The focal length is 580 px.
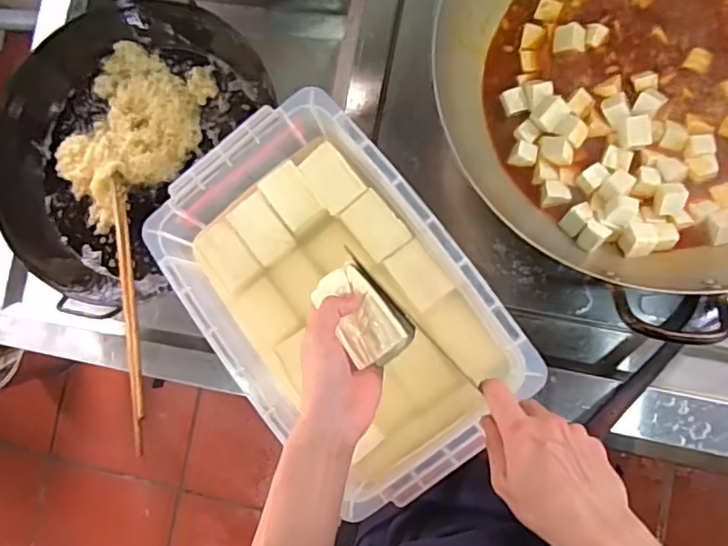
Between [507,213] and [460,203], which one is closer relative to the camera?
[507,213]

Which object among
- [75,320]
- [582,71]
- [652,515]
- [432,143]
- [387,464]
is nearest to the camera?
[387,464]

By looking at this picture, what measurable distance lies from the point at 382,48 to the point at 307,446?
56.2cm

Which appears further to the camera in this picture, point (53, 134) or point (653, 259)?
point (53, 134)

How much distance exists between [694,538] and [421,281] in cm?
124.2

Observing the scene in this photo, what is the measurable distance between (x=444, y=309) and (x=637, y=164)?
272 mm

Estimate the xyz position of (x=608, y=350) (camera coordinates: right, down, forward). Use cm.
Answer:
(31.0, 9.9, 73.3)

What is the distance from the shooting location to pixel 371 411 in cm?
47.4

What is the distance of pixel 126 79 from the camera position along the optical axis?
1036 mm

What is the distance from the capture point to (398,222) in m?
0.651

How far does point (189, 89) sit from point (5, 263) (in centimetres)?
50.5

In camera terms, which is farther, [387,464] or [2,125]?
[2,125]

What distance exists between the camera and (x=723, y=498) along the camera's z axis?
1.359m

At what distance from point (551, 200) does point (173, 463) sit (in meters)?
1.356

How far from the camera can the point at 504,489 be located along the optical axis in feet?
1.388

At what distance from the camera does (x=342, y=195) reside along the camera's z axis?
2.178 feet

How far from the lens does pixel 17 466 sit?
1680 millimetres

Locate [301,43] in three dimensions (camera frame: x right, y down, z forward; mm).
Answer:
(-120, -436, 1148)

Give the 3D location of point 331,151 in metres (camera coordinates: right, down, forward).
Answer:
(-0.037, -0.135, 0.669)

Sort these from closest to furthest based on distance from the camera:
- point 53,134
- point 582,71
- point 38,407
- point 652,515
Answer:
point 582,71 → point 53,134 → point 652,515 → point 38,407

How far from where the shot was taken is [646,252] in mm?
634

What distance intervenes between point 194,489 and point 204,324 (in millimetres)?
1160

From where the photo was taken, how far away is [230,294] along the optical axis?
26.81 inches
